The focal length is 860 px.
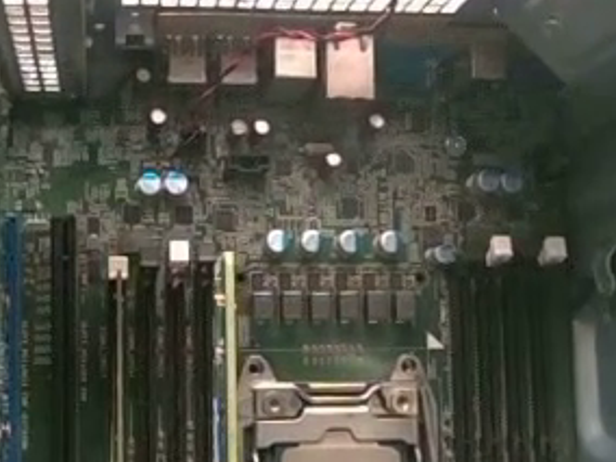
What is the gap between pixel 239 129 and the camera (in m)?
0.307

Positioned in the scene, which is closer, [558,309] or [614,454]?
[614,454]

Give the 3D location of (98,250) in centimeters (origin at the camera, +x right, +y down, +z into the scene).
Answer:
(-7.4, 0.7, 29.9)

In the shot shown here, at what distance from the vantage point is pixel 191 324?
300 mm

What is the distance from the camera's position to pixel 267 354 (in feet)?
1.007

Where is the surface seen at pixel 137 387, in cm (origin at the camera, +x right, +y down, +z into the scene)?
(-5.9, 5.4, 29.3)

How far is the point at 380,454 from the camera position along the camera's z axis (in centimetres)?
30.4

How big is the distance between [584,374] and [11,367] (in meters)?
0.208

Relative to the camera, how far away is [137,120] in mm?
310

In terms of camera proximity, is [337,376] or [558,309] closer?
[337,376]

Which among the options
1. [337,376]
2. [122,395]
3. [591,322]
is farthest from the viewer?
[591,322]

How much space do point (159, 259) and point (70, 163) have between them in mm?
51

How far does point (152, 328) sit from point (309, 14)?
0.388 feet

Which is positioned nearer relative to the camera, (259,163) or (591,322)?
(259,163)

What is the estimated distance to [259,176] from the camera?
0.317 m

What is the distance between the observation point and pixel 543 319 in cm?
33.4

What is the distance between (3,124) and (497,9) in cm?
16.5

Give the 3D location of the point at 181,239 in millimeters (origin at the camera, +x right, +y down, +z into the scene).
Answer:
(-46, 3, 306)

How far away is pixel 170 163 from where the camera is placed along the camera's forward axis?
310mm

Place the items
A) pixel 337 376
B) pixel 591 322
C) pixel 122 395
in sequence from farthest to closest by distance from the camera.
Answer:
1. pixel 591 322
2. pixel 337 376
3. pixel 122 395

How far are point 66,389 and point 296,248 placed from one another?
0.096 m

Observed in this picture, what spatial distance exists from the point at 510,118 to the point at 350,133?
6.3 centimetres

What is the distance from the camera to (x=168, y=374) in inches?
11.63
